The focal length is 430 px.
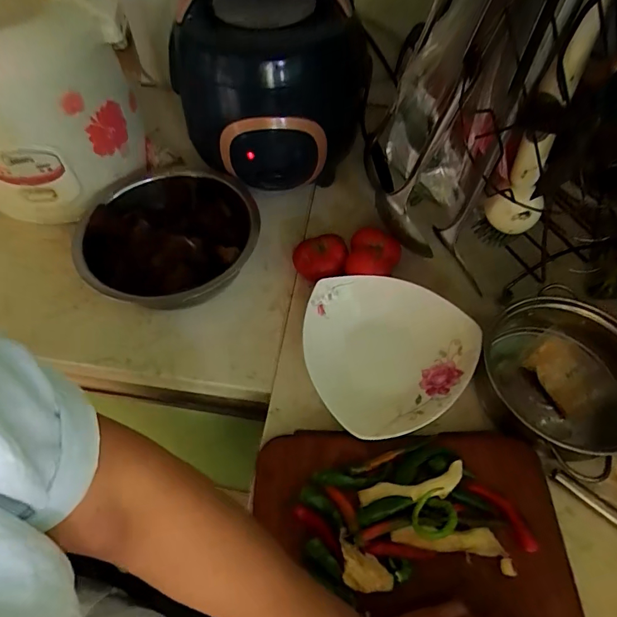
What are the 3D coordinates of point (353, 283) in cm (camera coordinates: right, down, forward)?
(5.6, -3.0, 52.6)

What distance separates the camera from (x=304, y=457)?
43.1 cm

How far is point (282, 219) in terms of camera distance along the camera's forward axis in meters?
0.634

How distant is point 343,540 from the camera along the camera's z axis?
1.222 feet

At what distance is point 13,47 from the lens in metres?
0.454

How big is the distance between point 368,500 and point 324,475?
0.148ft

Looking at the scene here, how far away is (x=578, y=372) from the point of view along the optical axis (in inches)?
19.12

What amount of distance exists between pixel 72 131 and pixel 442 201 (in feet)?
1.431

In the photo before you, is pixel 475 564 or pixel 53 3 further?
pixel 53 3

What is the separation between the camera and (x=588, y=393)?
0.473 m

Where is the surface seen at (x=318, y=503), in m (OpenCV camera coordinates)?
(0.009, 0.176, 0.389)

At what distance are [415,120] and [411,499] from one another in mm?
379

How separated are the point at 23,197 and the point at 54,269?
0.377 feet

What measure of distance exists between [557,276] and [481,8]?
318mm

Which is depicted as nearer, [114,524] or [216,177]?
[114,524]

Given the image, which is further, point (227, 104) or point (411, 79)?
point (227, 104)

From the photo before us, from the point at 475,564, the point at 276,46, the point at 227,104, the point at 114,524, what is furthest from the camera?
the point at 227,104

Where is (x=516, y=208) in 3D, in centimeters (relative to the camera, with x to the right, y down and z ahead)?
(21.6, -10.4, 44.8)

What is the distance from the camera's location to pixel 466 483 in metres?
0.407

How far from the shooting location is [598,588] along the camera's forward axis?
0.391 m

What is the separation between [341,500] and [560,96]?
1.308 feet

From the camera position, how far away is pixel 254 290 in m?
0.565

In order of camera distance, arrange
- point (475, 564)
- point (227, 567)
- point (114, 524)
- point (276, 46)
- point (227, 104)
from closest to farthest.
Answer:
1. point (114, 524)
2. point (227, 567)
3. point (475, 564)
4. point (276, 46)
5. point (227, 104)
